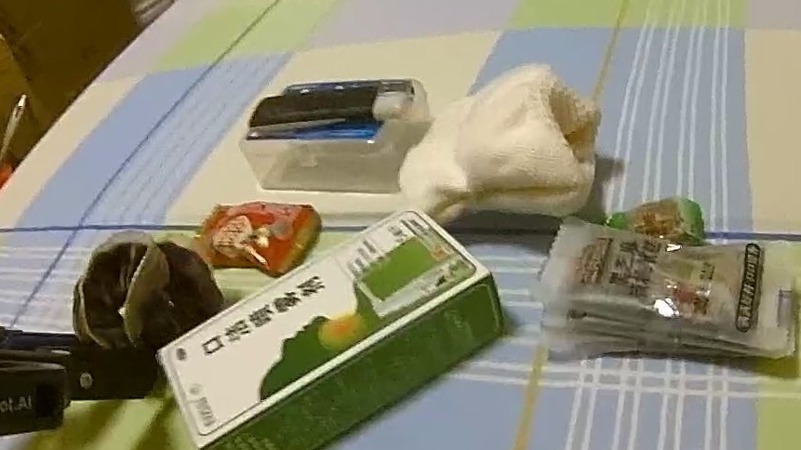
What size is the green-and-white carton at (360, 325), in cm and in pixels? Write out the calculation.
Real size ≈ 11.0 cm
Endpoints: (190, 430), (472, 257)
Apparent size = √((472 − 190)² + (430 − 257)²) = 331 px
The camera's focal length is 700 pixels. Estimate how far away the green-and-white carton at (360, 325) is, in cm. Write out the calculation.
Depth = focal length × real size ÷ apparent size = 700 × 11.0 ÷ 331 = 23.3 cm
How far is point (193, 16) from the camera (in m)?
0.537
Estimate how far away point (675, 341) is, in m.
0.223
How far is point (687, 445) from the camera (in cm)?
20.7
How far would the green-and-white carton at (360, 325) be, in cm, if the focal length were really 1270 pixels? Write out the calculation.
Depth = focal length × real size ÷ apparent size = 1270 × 11.0 ÷ 331 = 42.2 cm
